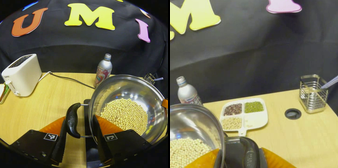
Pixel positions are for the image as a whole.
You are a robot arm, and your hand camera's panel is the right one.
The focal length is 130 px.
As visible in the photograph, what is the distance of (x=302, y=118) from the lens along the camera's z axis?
1.178 feet

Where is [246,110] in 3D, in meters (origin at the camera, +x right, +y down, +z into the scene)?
(-0.026, 0.105, 0.421)

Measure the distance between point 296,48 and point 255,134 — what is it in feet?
1.557

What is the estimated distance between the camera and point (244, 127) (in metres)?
0.345

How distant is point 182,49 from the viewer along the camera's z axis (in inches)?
20.69

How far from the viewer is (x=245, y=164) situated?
9.6 centimetres

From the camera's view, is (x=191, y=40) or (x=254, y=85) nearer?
(x=191, y=40)

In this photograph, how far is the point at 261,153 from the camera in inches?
4.41

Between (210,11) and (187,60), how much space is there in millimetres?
303

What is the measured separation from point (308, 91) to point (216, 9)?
54.4 centimetres

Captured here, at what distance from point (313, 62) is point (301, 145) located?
18.97 inches

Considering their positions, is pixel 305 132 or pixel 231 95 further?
pixel 231 95

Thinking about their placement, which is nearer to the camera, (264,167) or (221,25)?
(264,167)

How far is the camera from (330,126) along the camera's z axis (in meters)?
0.305

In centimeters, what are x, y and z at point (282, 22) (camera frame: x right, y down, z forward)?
(14.1, -32.7, 50.3)

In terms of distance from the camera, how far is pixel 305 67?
1.992 feet

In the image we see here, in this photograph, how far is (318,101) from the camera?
36.0 cm

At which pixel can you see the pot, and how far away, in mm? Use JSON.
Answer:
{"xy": [170, 130], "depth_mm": 231}

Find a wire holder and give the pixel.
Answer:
(313, 94)
